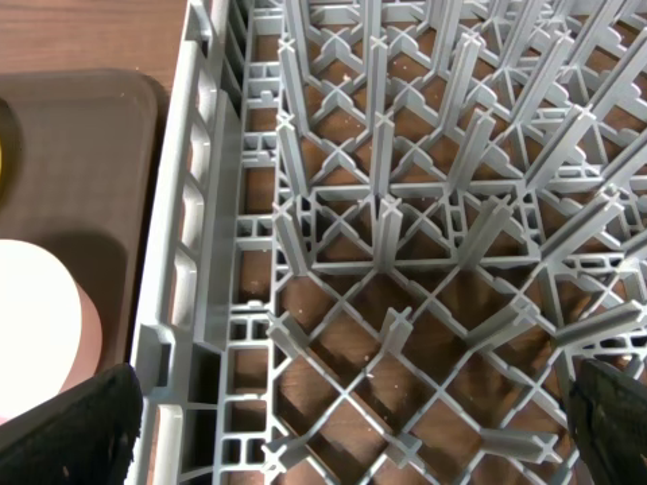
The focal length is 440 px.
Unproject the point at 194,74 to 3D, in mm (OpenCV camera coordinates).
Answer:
(-70, -93, 244)

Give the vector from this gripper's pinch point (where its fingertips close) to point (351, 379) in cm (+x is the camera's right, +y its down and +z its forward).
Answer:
(1.2, 4.9, 17.2)

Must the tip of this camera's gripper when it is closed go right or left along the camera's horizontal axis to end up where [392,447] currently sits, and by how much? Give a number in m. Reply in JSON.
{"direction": "right", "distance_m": 0.035}

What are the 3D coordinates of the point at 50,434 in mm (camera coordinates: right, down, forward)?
(-43, 30, 71)

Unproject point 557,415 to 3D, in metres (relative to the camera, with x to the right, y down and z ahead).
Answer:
(0.136, 0.101, 0.245)

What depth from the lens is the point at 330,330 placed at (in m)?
0.277

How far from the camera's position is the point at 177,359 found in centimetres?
20.7

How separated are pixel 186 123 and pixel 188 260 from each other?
0.071 m

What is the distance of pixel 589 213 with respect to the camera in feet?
0.707

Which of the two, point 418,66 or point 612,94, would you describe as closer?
point 612,94

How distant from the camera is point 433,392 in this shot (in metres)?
0.260

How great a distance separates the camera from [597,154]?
295 mm

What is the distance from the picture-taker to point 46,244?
31.4 cm

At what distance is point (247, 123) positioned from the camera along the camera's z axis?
0.327 metres

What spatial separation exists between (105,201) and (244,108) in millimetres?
121

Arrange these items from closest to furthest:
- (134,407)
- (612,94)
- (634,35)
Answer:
(134,407) < (612,94) < (634,35)

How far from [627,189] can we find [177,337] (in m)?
0.297

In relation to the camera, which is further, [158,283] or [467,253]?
[467,253]

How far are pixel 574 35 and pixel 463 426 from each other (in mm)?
319

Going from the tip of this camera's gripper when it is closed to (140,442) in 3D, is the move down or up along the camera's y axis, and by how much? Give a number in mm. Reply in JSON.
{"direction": "down", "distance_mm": 43}

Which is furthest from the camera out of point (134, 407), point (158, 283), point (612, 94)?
point (612, 94)

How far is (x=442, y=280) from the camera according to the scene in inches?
10.99

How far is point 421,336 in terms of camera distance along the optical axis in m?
0.271

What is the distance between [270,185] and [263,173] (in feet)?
0.037

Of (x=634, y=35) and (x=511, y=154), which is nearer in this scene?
(x=511, y=154)

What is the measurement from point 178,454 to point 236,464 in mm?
56

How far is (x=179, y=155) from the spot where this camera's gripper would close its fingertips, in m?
0.167
